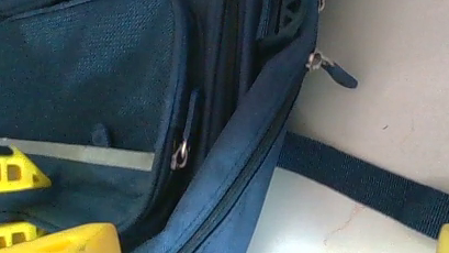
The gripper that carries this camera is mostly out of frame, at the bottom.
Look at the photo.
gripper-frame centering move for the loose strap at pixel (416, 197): 74 millimeters right, then 81 millimeters down.
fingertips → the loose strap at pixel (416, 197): 156 millimeters.
